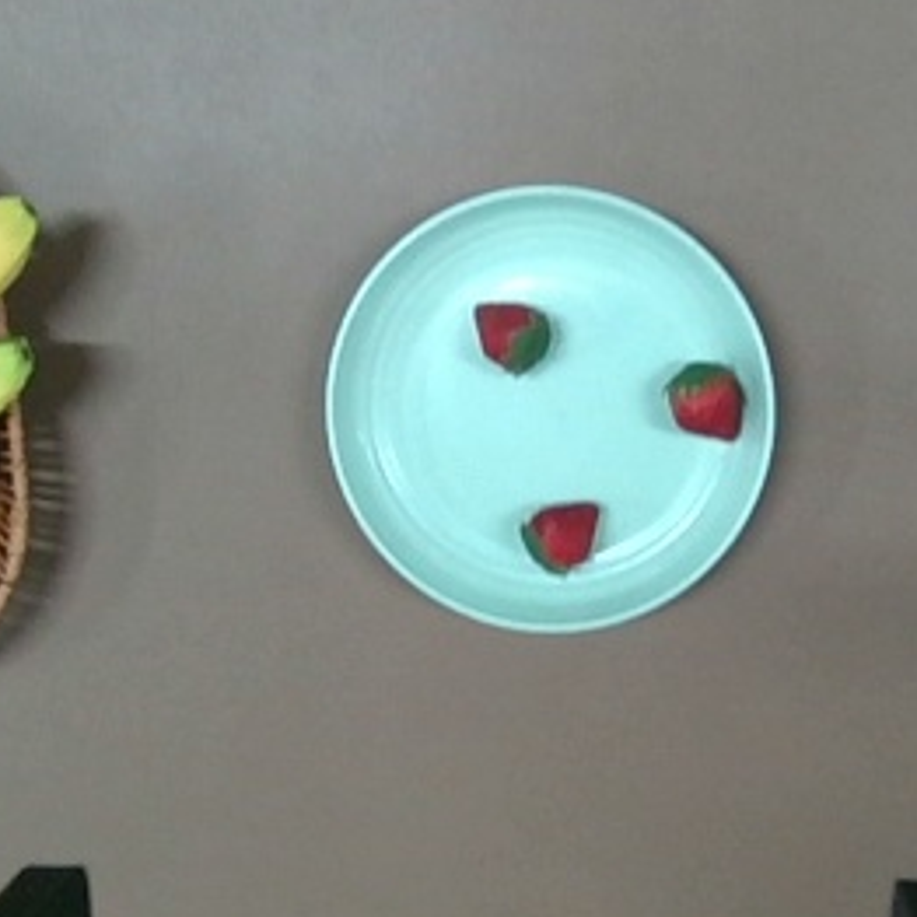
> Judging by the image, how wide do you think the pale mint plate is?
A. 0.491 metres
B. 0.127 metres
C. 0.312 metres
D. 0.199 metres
D
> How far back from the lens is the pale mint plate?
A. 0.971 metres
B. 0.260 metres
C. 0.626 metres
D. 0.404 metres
C
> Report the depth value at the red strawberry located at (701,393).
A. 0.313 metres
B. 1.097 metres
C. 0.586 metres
C
